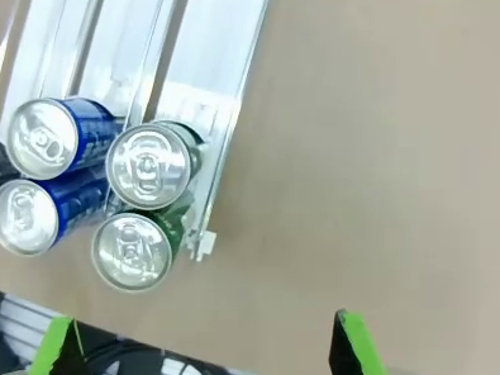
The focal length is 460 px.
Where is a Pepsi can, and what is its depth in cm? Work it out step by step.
Position in the image: (57, 136)
Edge pixels: (63, 99), (66, 173)
Span in the image = √((66 - 63)² + (173 - 99)²) = 74 px
Physical span ≈ 4.6 cm
Depth = focal length · physical span / span in the image = 460 · 4.6 / 74 = 28.6 cm
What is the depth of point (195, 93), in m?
0.398
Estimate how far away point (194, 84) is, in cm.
39.7
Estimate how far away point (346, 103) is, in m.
0.395
